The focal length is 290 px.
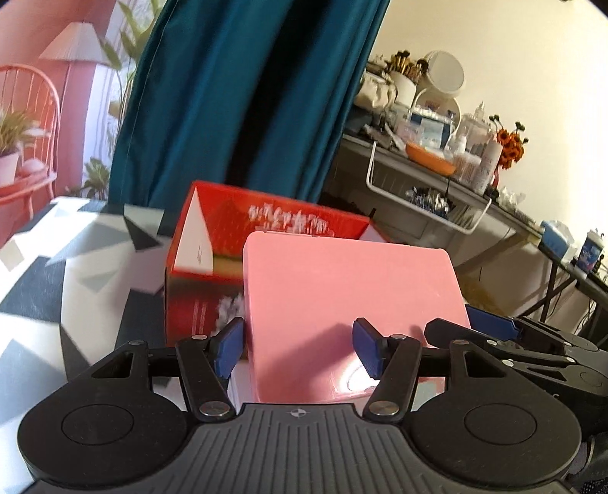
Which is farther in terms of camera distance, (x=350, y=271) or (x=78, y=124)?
(x=78, y=124)

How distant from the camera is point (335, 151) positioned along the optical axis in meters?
0.667

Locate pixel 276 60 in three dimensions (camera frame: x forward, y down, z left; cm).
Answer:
(47.8, -36.7, 5.2)

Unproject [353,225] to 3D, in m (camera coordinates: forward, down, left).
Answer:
(0.487, -0.037, -0.085)

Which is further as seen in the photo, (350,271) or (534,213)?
(534,213)

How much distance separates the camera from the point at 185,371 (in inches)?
2.88

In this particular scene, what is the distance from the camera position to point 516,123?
0.822m

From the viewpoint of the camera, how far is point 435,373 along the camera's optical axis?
0.089 metres

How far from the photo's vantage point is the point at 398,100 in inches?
35.78

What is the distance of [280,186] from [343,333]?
494mm

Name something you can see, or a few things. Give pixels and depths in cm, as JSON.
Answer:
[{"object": "pink case", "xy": [350, 303], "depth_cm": 16.8}, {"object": "desk", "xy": [54, 287], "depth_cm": 27.1}]

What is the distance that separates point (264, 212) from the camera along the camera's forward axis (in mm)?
438

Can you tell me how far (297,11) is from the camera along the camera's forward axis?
0.412 meters

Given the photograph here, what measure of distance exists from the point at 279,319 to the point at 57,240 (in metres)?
0.444

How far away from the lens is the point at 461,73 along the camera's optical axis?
877 millimetres

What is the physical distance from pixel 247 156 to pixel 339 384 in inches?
20.95

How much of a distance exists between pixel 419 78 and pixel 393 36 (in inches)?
8.30

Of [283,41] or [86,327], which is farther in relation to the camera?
[283,41]
